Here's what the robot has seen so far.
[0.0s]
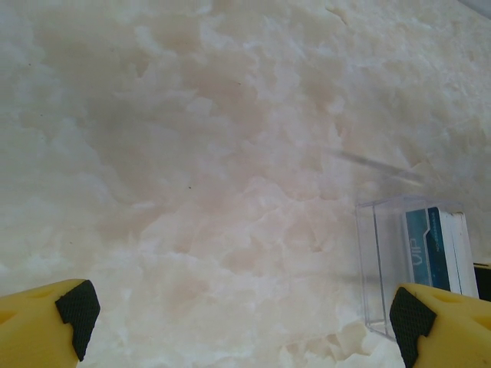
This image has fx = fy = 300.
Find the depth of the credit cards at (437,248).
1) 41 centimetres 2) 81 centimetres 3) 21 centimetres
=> 3)
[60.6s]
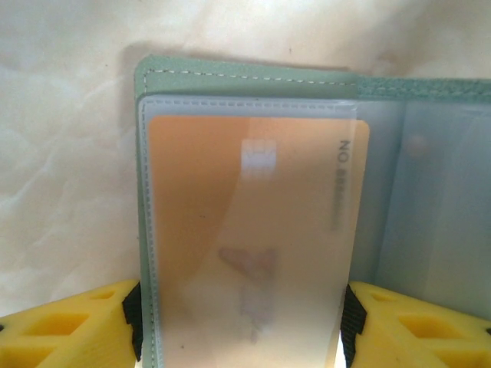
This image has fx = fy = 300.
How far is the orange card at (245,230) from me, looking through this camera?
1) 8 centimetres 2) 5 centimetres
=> 1)
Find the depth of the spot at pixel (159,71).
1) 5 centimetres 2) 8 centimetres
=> 2)
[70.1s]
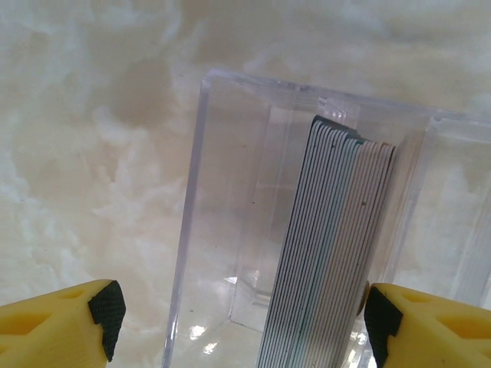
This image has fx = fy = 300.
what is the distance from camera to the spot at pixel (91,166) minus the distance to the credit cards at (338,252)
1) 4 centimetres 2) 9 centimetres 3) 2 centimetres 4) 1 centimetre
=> 2)
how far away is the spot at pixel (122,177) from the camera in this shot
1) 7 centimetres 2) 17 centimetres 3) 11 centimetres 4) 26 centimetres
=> 2)
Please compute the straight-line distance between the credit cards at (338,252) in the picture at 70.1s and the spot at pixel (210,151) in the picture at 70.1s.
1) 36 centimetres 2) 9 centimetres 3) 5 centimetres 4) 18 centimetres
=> 2)
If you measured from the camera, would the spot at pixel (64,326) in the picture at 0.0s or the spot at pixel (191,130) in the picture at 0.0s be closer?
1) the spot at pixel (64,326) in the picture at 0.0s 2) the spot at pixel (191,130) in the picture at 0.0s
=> 1)
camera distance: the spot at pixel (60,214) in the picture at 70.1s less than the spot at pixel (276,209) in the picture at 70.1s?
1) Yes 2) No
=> 2)
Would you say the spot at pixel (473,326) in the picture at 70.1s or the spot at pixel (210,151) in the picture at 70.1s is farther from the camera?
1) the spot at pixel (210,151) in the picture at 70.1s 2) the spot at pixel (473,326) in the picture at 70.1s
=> 1)
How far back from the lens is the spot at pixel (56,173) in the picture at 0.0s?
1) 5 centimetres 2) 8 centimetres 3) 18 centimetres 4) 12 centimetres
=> 3)
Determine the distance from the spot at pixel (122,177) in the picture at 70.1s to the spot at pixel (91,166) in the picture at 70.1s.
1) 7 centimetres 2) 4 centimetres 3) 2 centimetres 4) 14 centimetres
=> 3)
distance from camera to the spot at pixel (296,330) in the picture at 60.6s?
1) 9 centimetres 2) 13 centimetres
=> 1)
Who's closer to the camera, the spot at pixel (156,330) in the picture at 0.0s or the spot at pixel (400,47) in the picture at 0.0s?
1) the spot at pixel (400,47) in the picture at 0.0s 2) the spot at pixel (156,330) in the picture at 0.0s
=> 2)
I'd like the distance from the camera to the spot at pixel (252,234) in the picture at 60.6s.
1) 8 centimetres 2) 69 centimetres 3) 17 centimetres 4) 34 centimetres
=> 1)
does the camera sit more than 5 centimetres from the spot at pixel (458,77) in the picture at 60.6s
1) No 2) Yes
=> 2)
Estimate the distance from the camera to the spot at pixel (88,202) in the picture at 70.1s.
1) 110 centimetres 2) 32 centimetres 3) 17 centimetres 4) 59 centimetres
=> 3)
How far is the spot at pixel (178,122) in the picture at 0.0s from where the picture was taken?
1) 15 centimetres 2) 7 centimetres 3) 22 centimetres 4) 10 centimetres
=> 3)
